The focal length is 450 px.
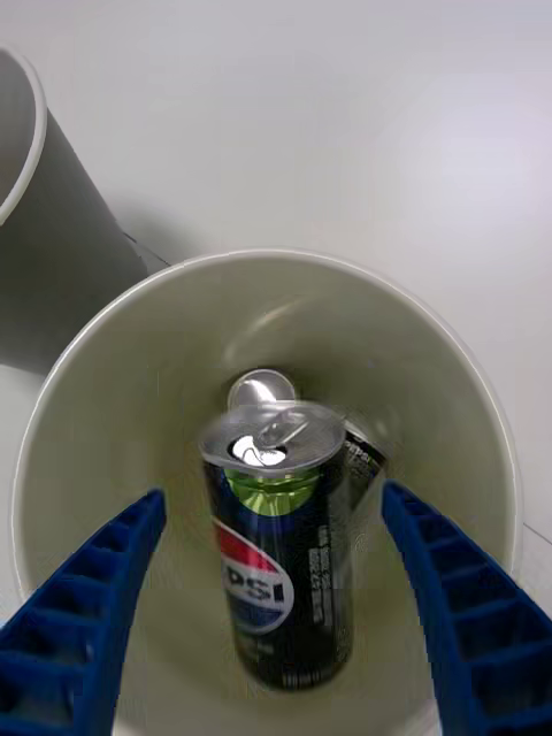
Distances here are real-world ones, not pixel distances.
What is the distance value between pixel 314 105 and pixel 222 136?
0.362 ft

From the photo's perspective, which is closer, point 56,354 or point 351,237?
point 56,354

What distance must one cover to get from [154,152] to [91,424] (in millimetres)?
408

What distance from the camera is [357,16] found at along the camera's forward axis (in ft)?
1.763

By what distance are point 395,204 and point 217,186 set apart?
0.192 meters

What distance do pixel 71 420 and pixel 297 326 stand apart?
0.440ft

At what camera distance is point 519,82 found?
0.483 m

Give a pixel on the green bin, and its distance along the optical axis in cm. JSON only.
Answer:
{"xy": [115, 436], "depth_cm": 25.5}

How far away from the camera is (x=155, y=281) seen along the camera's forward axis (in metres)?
0.219

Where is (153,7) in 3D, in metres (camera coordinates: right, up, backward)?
(-0.156, 0.484, -0.593)

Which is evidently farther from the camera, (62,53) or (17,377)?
(62,53)

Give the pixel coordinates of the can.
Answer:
(277, 551)

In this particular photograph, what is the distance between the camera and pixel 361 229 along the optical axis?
0.458 metres

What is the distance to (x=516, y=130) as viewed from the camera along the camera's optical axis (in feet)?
1.533

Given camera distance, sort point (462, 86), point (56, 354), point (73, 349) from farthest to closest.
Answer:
point (462, 86), point (56, 354), point (73, 349)

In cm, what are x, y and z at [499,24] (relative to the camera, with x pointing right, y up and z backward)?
(25.8, 39.2, -50.6)

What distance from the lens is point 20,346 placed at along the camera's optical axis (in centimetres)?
33.1

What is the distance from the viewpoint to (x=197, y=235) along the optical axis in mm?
485

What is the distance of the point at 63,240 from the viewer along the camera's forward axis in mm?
291
